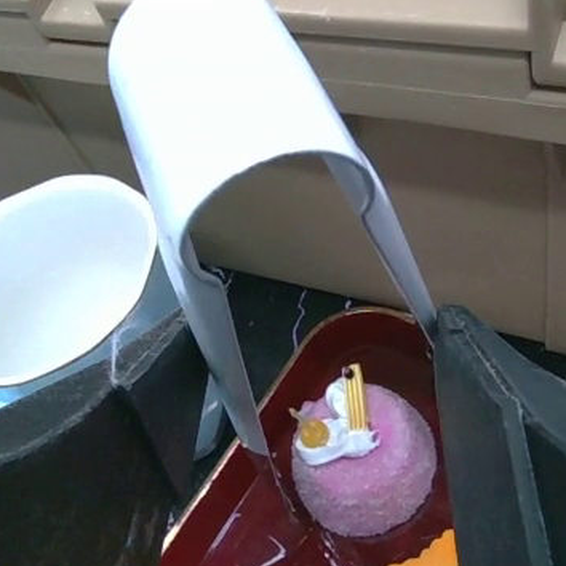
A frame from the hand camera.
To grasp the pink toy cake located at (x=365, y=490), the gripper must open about 5.2 cm.
